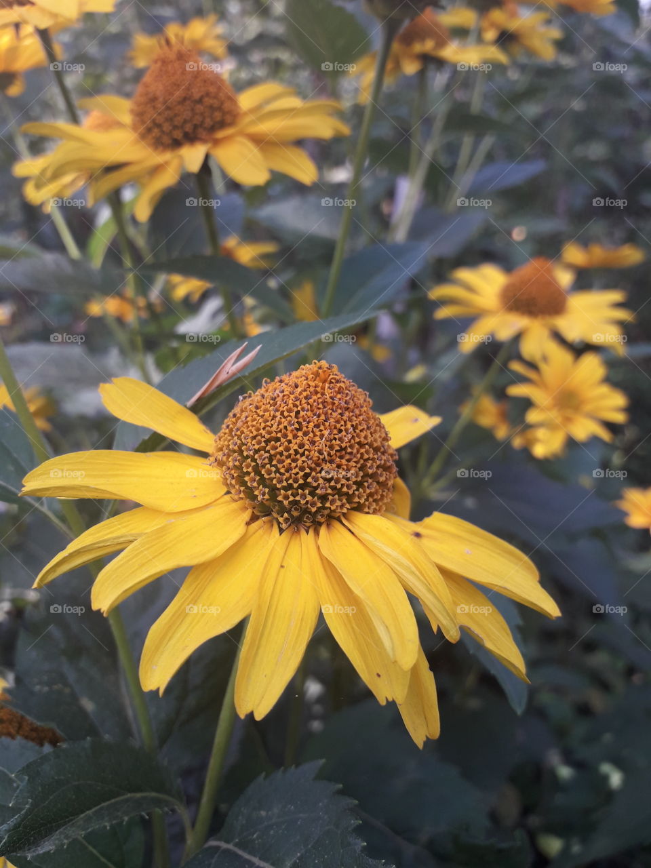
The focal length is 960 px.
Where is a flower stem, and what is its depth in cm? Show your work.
Position in the image: (359, 160)
Edges: (325, 316), (390, 19)
Size in the image = sqrt((390 - 325)^2 + (316 - 19)^2) = 304 px
Real size: about 5.5 cm
Distance = focal length * real size / size in the image = 960 * 5.5 / 304 = 17.4 cm
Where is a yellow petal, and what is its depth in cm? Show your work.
Position in the image: (129, 478)
Edges: (27, 475), (223, 485)
Size in the image = sqrt((223 - 27)^2 + (485 - 475)^2) = 196 px
Real size: about 2.5 cm
Distance = focal length * real size / size in the image = 960 * 2.5 / 196 = 12.2 cm
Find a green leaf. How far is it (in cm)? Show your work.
Position in the image: (210, 363)
Edges: (116, 433), (371, 313)
Size in the image = sqrt((371 - 116)^2 + (433 - 313)^2) = 282 px
Real size: about 4.0 cm
Distance = focal length * real size / size in the image = 960 * 4.0 / 282 = 13.6 cm
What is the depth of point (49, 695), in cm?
14.2
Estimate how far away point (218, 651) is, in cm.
15.1
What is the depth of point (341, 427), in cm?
12.9
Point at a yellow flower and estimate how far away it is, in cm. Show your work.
Position in the image: (289, 539)
Edges: (42, 465), (558, 613)
Size in the image = sqrt((558 - 42)^2 + (613 - 465)^2) = 537 px
Real size: about 6.8 cm
Distance = focal length * real size / size in the image = 960 * 6.8 / 537 = 12.2 cm
